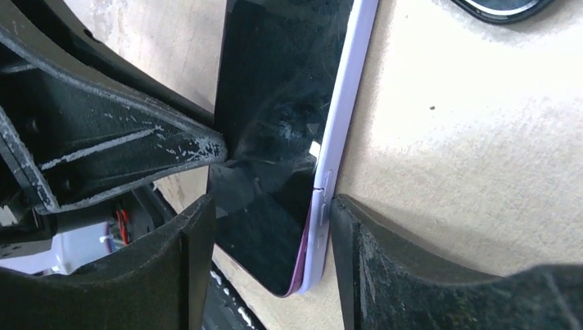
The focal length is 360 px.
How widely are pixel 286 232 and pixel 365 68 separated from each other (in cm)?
7.6

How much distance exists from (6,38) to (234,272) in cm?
17.1

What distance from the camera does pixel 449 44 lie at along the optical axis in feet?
0.356

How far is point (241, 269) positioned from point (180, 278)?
0.137 metres

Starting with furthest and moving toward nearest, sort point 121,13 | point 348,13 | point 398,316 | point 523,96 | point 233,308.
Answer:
point 121,13 → point 233,308 → point 348,13 → point 523,96 → point 398,316

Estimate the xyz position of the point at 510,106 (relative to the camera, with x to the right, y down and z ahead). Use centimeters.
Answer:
(6.0, -1.6, 10.0)

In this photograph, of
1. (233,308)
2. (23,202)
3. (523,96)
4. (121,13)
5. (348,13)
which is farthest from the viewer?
(121,13)

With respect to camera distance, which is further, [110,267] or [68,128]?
[68,128]

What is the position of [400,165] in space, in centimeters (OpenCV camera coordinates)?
(3.9, 0.0, 12.8)

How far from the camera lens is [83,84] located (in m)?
0.131

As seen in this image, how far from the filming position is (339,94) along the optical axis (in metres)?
0.129

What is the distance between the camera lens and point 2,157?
13.9 centimetres

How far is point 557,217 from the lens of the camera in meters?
0.097

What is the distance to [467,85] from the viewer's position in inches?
4.22

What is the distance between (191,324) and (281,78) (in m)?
0.099

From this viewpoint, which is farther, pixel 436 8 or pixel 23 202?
pixel 23 202

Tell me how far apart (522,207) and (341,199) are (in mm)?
57

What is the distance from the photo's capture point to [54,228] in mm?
301

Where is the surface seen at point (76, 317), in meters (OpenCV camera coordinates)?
(-0.031, 0.022, 0.049)

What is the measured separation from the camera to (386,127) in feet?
0.424

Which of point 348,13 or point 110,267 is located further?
point 348,13

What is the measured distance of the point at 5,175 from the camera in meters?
0.139

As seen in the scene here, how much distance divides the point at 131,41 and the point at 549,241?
0.303m
